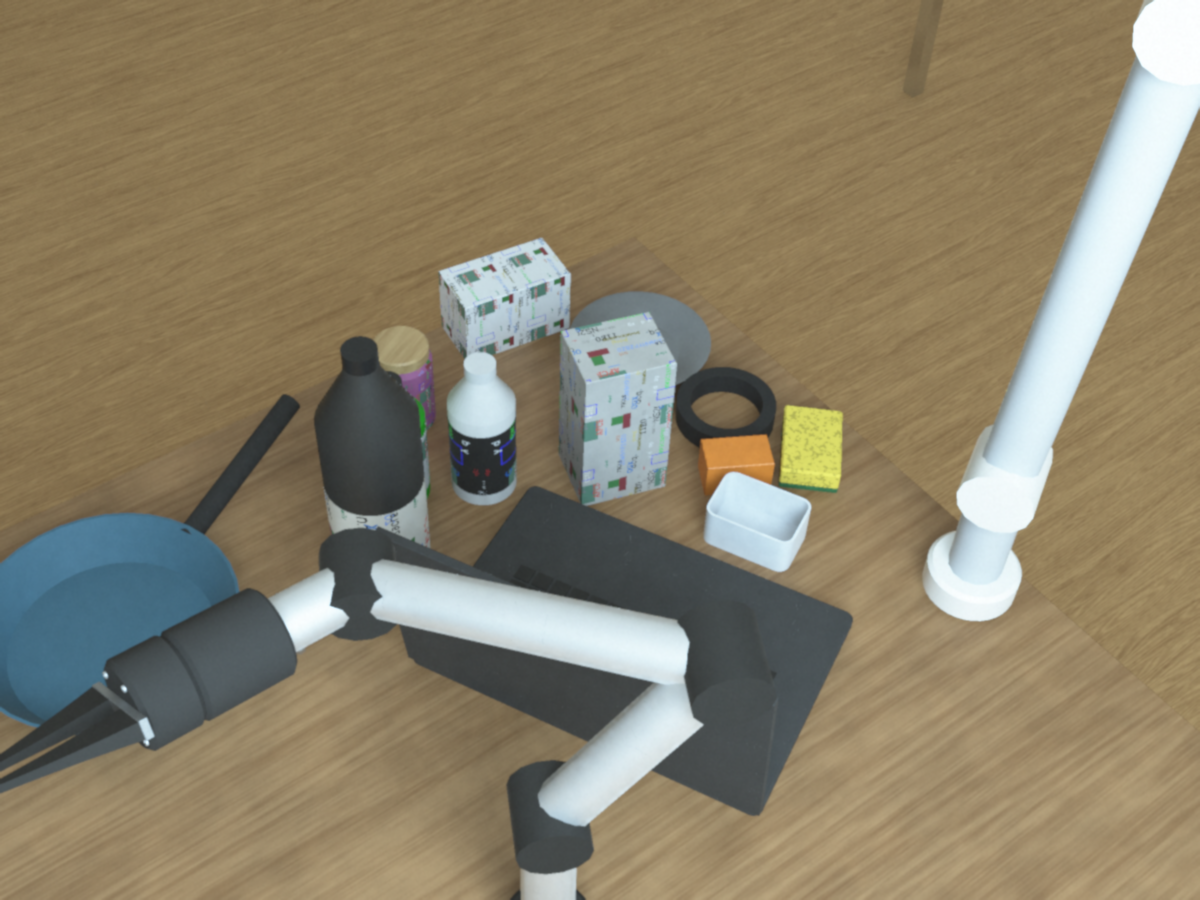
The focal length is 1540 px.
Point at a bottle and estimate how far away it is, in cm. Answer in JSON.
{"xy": [482, 433], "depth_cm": 145.5}
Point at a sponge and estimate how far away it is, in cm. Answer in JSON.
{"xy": [810, 449], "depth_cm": 156.0}
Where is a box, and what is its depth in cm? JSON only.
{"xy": [615, 407], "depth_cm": 144.3}
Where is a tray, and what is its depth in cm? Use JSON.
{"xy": [756, 521], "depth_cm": 152.6}
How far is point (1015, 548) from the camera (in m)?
2.553
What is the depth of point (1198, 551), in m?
2.561
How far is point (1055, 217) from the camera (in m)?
3.141
